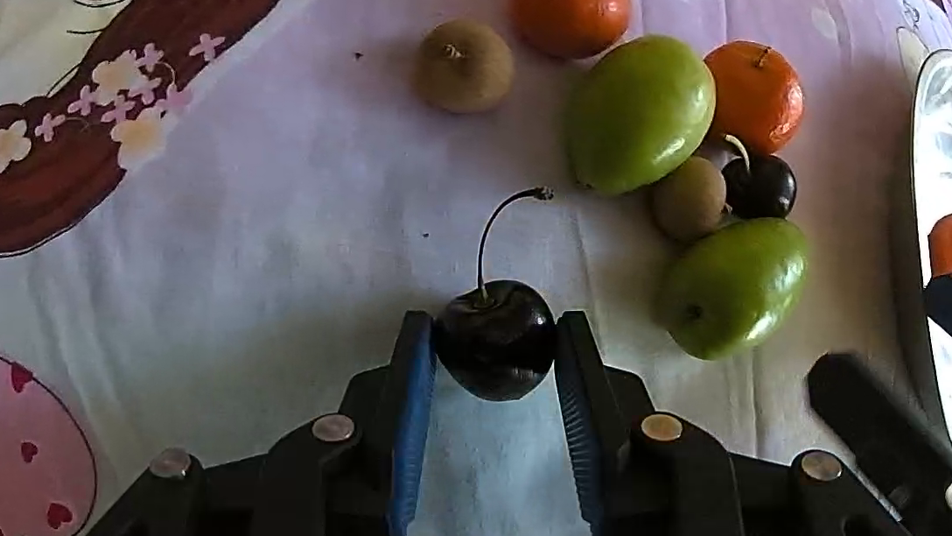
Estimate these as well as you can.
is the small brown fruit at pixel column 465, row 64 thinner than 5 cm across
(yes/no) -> yes
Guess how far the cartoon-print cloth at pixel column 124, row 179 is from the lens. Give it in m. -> 0.122 m
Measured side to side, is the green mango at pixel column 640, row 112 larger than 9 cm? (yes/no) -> no
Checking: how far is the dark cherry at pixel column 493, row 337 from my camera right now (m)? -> 0.114 m
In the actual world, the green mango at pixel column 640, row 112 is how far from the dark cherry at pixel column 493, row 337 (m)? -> 0.070 m
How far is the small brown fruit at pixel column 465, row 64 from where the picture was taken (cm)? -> 13.8 cm
